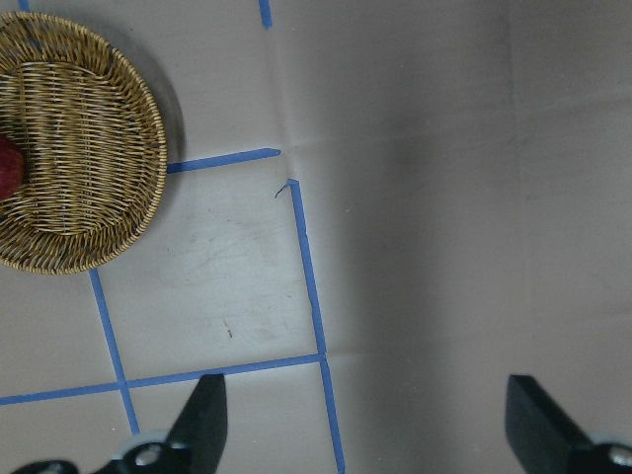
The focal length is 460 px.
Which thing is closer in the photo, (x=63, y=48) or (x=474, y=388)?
(x=63, y=48)

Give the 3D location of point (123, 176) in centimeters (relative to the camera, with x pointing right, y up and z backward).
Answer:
(-20.9, 6.3, -48.0)

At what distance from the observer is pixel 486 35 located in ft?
1.48

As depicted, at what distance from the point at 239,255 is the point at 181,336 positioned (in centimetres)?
11.9

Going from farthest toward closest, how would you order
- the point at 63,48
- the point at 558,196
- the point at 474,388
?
the point at 474,388 → the point at 558,196 → the point at 63,48

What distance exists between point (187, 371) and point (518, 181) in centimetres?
42.7

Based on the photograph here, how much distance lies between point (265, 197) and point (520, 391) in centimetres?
38.9

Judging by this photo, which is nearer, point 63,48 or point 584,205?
point 63,48

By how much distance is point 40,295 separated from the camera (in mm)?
515

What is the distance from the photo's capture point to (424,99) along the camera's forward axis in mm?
467

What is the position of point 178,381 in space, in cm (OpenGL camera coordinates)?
(-17.2, -17.0, -54.0)

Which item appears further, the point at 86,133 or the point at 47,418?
the point at 47,418

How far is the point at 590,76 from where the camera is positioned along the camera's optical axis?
0.46m

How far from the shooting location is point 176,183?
1.597 feet

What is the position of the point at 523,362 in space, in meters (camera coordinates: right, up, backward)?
(0.231, -0.146, -0.533)

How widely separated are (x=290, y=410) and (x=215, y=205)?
257 mm

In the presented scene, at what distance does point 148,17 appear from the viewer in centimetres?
44.9

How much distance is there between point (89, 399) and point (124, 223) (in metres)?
0.23

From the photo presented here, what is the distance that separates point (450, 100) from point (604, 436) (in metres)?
0.45

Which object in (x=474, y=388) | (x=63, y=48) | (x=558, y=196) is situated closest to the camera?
(x=63, y=48)

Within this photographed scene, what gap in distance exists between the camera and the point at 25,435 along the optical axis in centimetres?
55.8

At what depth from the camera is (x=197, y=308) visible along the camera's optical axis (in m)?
0.52

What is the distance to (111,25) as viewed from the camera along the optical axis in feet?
1.48
